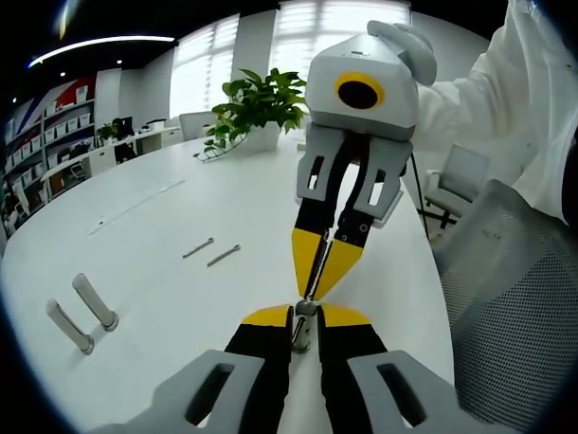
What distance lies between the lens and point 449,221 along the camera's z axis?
5.568 ft

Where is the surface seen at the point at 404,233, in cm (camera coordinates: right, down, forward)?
(20.3, 2.9, 31.3)

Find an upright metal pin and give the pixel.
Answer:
[302,329]

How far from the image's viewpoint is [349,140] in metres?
0.139

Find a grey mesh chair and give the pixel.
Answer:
[516,309]

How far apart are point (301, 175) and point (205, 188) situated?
357mm

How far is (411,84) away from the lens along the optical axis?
0.077 metres

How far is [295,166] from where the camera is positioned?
24.62 inches

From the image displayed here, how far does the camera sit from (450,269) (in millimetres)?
219

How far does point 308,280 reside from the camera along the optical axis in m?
0.129

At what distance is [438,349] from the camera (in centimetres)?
12.6

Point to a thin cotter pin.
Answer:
[320,268]

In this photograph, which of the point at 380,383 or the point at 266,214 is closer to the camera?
the point at 380,383

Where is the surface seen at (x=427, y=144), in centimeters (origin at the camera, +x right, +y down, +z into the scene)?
(14.8, -7.9, 16.9)

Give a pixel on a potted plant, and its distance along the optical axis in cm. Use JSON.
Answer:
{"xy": [256, 100], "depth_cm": 65.9}

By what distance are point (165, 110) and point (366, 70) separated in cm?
475.3

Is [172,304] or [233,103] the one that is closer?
[172,304]

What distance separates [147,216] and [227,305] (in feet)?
0.859

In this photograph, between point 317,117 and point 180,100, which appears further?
point 180,100

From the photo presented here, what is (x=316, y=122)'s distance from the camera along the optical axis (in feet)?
0.459

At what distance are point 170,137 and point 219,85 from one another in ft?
3.737
